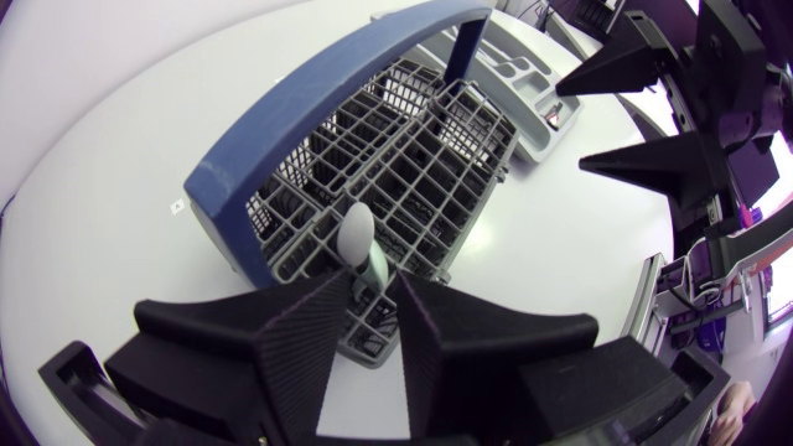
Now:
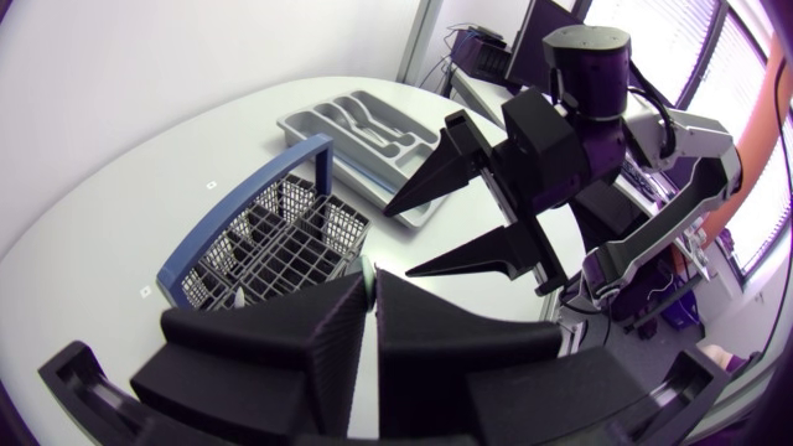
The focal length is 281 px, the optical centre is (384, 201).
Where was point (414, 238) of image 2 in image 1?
[530, 176]
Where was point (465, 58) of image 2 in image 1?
[563, 4]
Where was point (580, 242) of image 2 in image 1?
[670, 225]
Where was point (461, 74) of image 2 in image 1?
[558, 19]
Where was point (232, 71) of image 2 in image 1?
out of view
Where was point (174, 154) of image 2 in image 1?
[236, 48]
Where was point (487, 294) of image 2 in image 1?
[596, 260]
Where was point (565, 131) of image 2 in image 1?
moved
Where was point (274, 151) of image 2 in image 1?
hidden
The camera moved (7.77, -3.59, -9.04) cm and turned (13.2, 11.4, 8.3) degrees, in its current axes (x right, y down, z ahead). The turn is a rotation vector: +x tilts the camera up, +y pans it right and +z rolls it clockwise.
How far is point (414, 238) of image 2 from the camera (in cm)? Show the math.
Same point in image 1: (530, 176)
Lens distortion: too large to triangulate
Depth by eye ~ 48.3 cm
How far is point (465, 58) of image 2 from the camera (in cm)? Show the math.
Same point in image 1: (563, 4)
Lens distortion: too large to triangulate
Depth by eye ~ 123.6 cm
